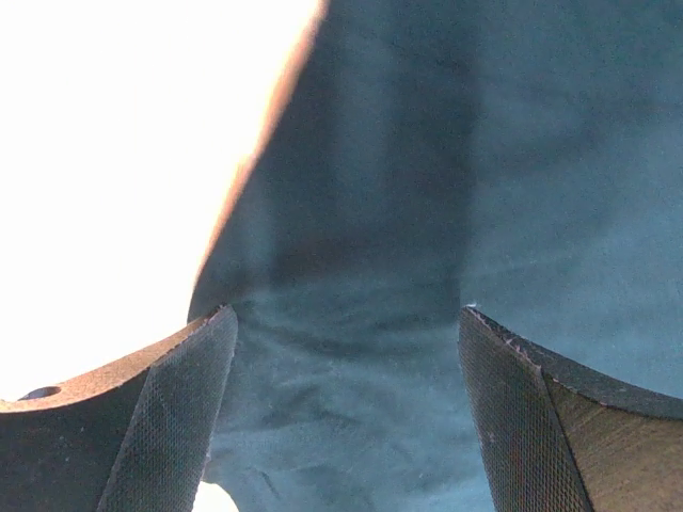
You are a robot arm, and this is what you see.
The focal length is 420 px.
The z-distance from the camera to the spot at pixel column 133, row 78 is 11 centimeters.
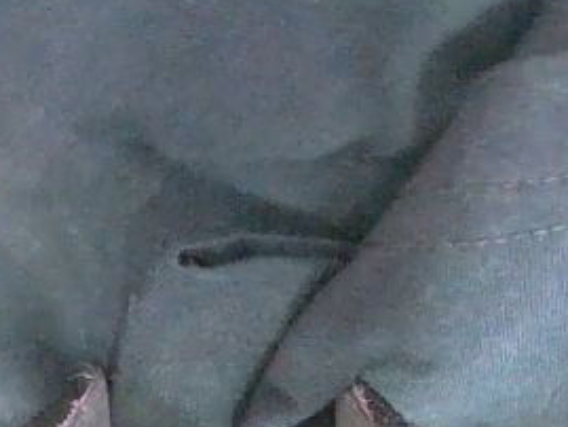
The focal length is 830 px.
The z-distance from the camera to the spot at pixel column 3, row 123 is 12 centimeters.
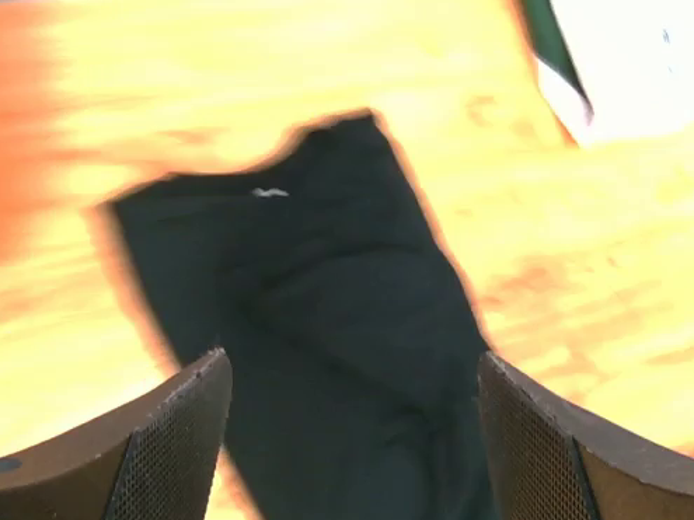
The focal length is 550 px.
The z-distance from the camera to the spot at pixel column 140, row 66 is 48 centimeters.
